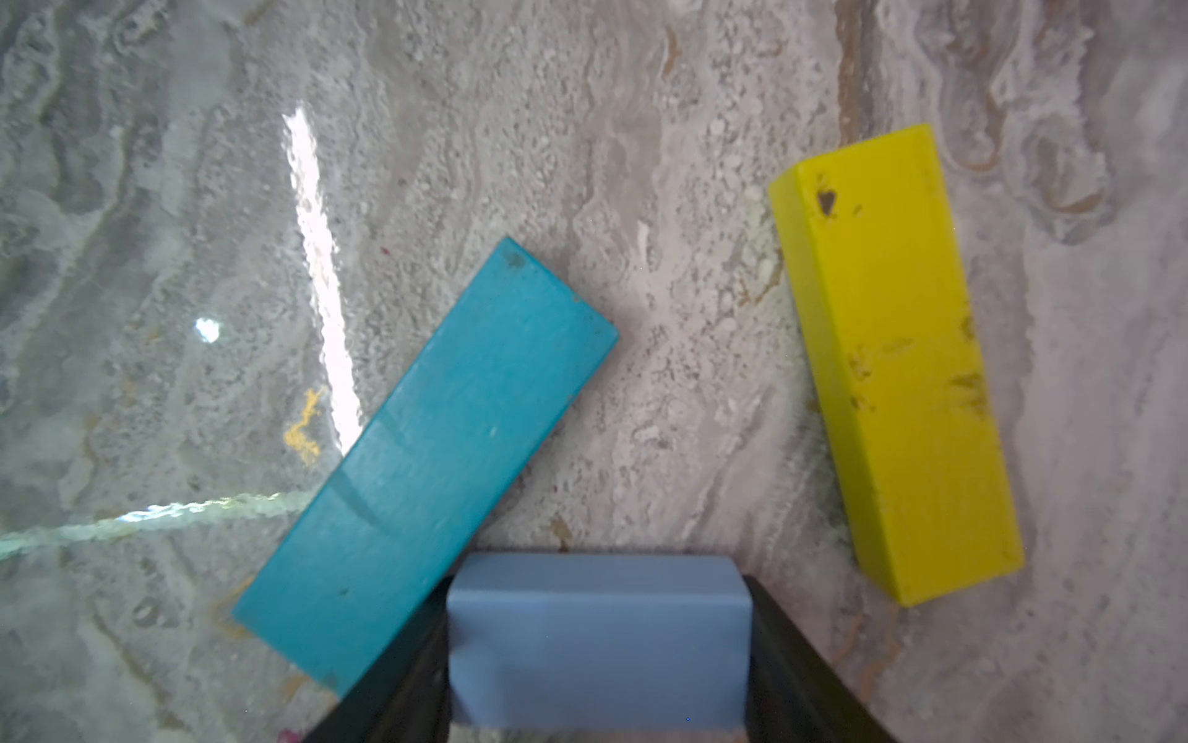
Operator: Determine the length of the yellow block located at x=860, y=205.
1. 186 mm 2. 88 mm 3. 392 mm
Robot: 2
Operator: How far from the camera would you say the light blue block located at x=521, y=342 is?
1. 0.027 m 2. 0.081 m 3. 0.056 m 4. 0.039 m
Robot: 2
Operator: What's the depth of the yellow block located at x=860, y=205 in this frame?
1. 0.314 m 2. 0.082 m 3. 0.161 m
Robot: 2
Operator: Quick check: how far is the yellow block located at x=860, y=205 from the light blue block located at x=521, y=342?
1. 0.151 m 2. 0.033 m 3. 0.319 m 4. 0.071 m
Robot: 4
